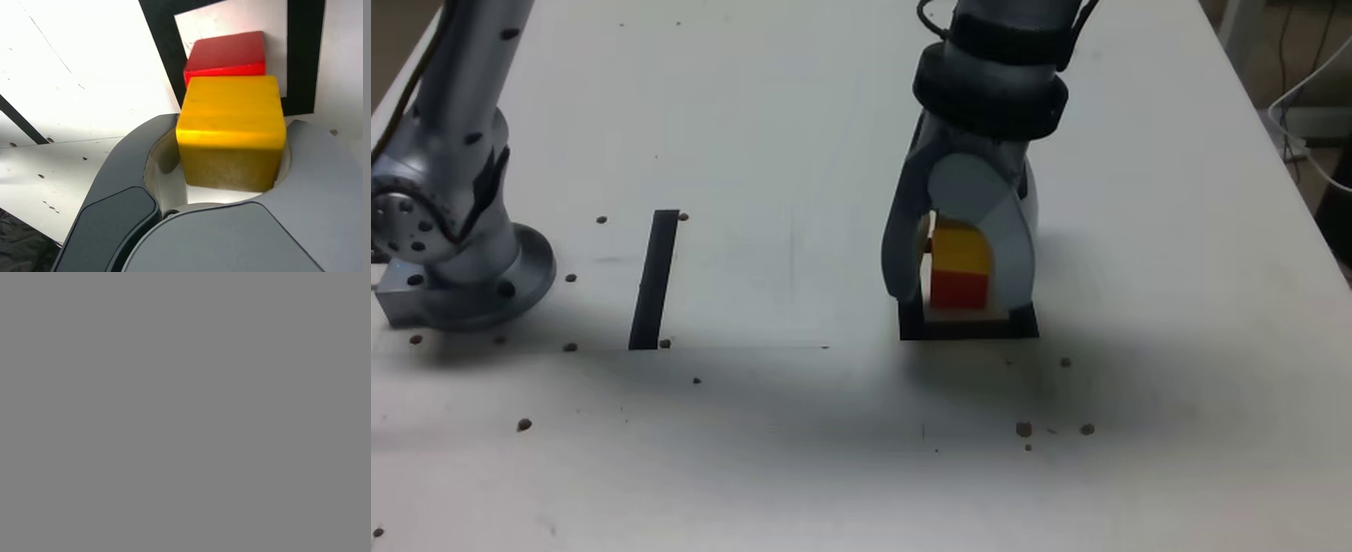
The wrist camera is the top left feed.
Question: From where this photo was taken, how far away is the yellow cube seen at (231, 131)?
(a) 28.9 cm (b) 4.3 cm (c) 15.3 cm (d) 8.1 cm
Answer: d

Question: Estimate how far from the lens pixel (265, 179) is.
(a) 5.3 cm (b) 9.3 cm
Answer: b

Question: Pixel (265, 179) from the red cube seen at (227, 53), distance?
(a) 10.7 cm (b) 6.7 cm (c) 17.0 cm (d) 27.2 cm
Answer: b

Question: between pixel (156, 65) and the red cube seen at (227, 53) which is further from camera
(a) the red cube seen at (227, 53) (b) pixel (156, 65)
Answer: b

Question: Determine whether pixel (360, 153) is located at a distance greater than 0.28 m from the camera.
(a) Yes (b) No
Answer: b

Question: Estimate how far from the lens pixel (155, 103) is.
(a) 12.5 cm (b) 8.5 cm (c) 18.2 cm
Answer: c

